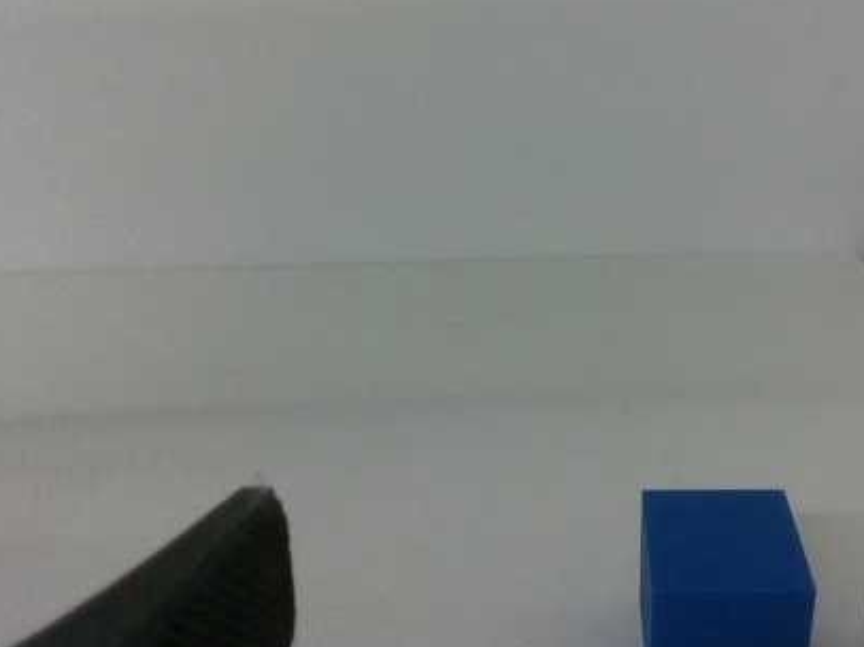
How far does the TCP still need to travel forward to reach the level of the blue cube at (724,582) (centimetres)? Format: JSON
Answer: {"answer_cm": 15.0}
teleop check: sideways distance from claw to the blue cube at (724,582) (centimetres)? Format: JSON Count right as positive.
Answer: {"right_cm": 5.4}
